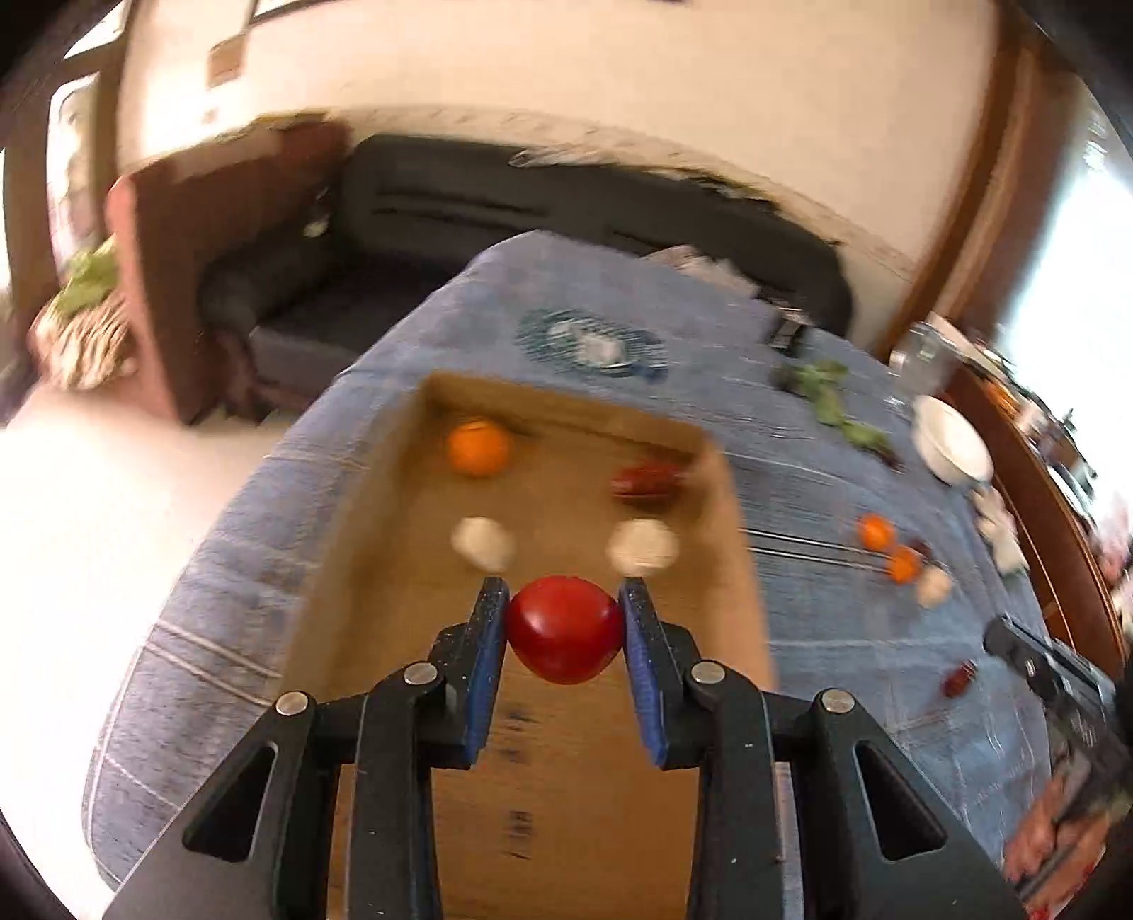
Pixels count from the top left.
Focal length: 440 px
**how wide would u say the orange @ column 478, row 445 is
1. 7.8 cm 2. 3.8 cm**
2

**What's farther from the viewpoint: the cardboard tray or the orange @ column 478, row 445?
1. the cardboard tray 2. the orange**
2

